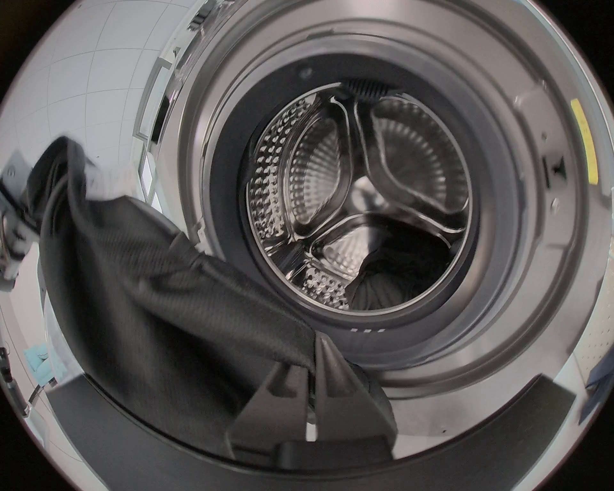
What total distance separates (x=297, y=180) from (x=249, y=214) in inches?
9.67

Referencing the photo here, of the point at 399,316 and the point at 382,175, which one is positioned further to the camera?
the point at 382,175

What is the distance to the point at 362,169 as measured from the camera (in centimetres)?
34.4

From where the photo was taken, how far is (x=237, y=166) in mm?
202

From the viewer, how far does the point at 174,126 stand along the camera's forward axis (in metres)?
0.18

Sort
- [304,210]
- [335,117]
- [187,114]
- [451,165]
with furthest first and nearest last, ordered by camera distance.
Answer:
[304,210]
[335,117]
[451,165]
[187,114]

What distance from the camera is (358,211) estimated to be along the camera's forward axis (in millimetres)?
391

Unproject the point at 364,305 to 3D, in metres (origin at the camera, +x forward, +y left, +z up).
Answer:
(0.330, -0.122, -0.129)

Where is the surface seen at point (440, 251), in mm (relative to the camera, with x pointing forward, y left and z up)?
(304, -294, -16)

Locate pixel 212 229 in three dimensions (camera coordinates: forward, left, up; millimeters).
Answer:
(214, 134, 20)

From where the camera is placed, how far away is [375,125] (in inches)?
12.30

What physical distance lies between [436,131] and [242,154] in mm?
384

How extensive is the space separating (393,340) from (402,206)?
11.44 inches

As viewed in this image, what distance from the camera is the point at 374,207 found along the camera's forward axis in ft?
1.21

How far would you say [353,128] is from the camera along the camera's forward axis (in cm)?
33.2

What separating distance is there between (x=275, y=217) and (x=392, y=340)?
415 millimetres

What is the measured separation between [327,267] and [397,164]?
342 mm

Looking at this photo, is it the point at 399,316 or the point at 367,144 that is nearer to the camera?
the point at 399,316

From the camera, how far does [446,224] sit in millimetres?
306

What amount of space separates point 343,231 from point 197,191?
34.8 cm

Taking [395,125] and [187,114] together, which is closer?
[187,114]

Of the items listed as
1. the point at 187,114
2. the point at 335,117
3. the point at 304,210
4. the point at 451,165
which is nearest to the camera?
the point at 187,114

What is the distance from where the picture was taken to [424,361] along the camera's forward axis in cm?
11.8
